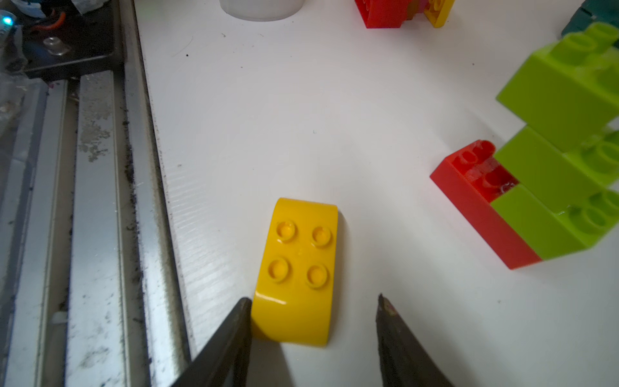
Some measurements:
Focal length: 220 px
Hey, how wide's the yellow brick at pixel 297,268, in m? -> That'd be about 0.032 meters.
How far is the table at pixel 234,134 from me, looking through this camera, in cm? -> Its depth is about 15.2 centimeters.
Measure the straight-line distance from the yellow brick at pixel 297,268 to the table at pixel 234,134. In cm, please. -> Just about 10.2 centimeters.
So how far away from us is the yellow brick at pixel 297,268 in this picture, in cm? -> Its depth is about 9.4 centimeters.
